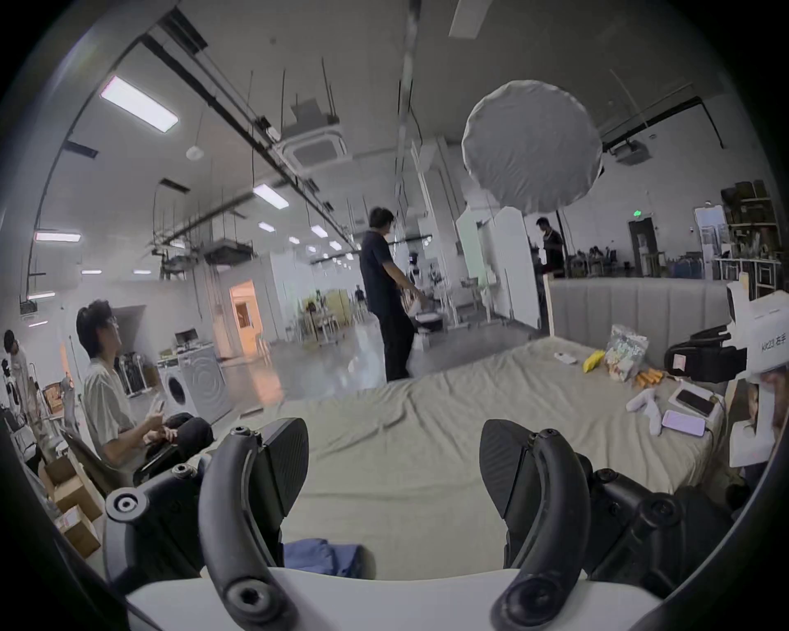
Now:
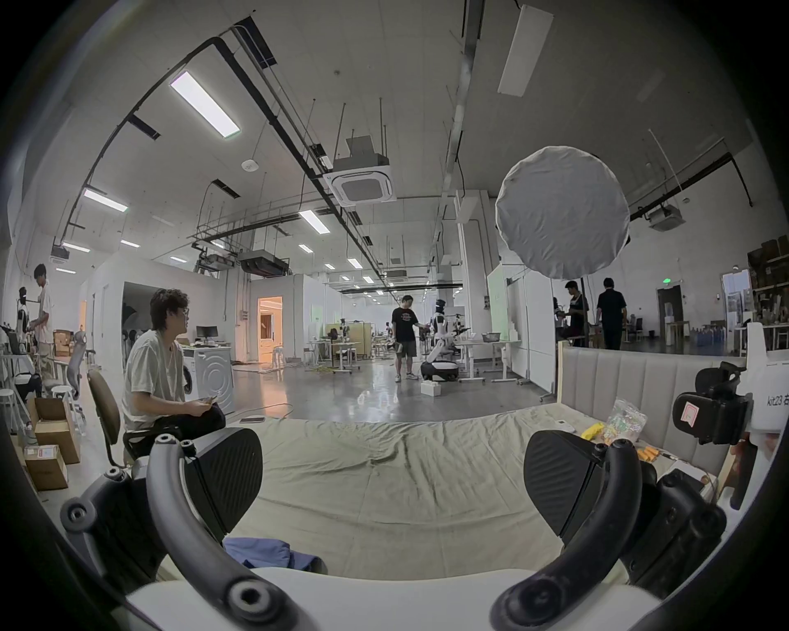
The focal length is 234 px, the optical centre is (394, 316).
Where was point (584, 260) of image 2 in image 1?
[559, 192]
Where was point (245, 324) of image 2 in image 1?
[222, 318]
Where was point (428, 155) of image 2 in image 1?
[379, 110]
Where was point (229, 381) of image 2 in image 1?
[219, 380]
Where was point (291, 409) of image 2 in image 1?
[287, 392]
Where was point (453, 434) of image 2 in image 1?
[457, 382]
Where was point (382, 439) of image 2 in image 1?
[387, 401]
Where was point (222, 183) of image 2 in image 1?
[169, 181]
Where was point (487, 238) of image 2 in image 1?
[450, 184]
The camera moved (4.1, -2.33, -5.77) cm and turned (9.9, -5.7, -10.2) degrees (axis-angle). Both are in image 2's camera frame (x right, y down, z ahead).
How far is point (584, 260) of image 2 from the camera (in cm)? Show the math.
Match in image 1: (559, 192)
Lens distortion: too large to triangulate
Estimated depth ~ 110.0 cm
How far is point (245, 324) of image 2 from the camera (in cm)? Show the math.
Match in image 1: (222, 318)
Lens distortion: too large to triangulate
Estimated depth ~ 703.7 cm
